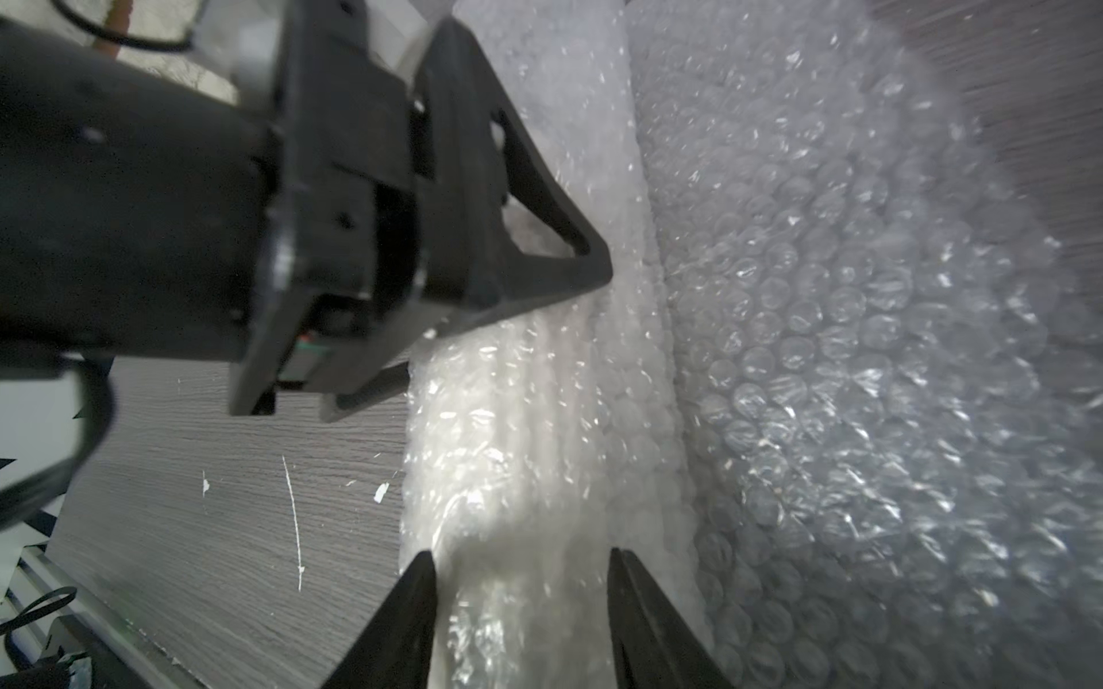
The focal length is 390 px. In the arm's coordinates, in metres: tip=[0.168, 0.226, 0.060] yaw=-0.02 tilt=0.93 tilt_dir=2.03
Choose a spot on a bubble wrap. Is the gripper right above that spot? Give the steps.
Bubble wrap: pixel (886, 331)
Spot straight below the gripper: (535, 567)
Error right in the picture: about 0.086 m
Error up in the picture: about 0.058 m
Picture right, in the arm's axes = (cos(yaw), sin(yaw)) = (cos(-0.02), sin(-0.02)) = (1.000, -0.020)
Picture up, in the arm's axes = (-sin(yaw), cos(yaw)) = (0.020, 1.000)
Move = error right * picture right + error up * picture up = 0.086 * (1.000, -0.020) + 0.058 * (0.020, 1.000) = (0.087, 0.056) m
Target = tip + move = (0.168, 0.226) + (0.087, 0.056) = (0.255, 0.282) m
Length of the move = sqrt(0.087^2 + 0.056^2) = 0.103 m
Lined up (within 0.02 m)? 0.103 >= 0.02, so no
